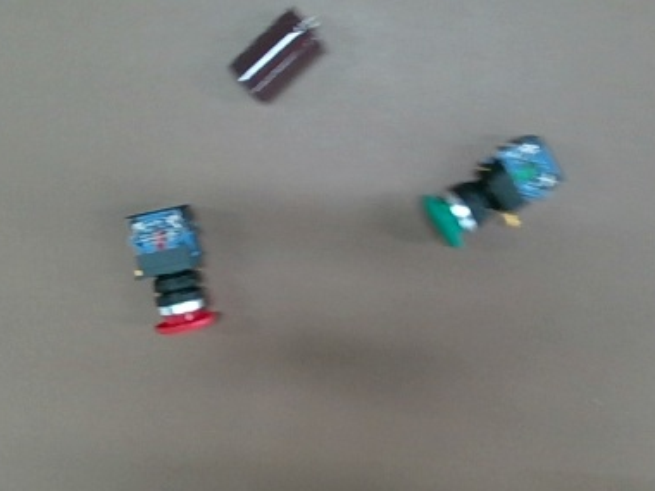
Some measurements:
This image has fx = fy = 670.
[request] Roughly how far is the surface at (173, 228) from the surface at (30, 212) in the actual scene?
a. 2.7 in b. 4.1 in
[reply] b. 4.1 in
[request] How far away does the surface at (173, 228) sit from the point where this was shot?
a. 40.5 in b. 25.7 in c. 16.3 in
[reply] c. 16.3 in
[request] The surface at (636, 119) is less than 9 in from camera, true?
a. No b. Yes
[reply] a. No
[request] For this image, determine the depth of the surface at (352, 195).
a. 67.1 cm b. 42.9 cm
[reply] b. 42.9 cm
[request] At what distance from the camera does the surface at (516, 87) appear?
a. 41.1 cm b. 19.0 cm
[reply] a. 41.1 cm
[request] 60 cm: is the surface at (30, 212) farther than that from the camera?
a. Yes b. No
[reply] b. No
